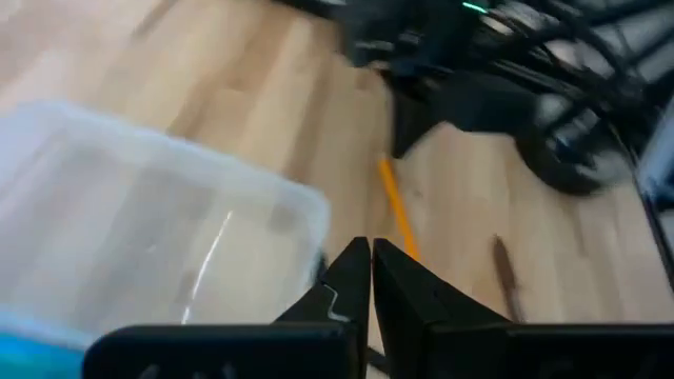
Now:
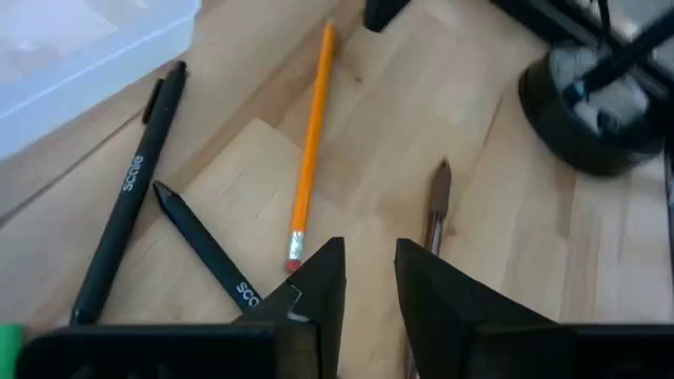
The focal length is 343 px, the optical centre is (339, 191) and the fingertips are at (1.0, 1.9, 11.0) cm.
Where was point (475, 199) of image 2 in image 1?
[524, 256]
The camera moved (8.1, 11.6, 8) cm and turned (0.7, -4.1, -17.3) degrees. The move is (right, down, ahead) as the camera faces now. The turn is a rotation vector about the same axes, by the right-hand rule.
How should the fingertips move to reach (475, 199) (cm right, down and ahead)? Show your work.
In image 1: (524, 256)
Lens distortion: small
With the camera's turn undone = (524, 256) rotated by (-0.7, 4.1, 17.3) degrees = (527, 321)
Parallax in y = 321 - 199 = 122 px
Pixels from centre = 321 - 191 = 130 px
Depth = (focal length · move down - pixels from centre · move ahead) / parallax = (343 · 11.6 - 130 · 8) / 122 = (3978.8 - 1040) / 122 = 2938.8 / 122 = 24.1 cm
Right of the camera = (x - centre x) · depth / focal length = (475 - 339) · 24.1 / 343 = 9.6 cm
Down from the camera = (y - centre y) · depth / focal length = (199 - 191) · 24.1 / 343 = 0.6 cm
Offset = (right, down, depth) - fingertips = (9.6, 0.6, 24.1) - (1.0, 1.9, 11.0) = (8.6, -1.3, 13.1) cm
Between the fingers? no
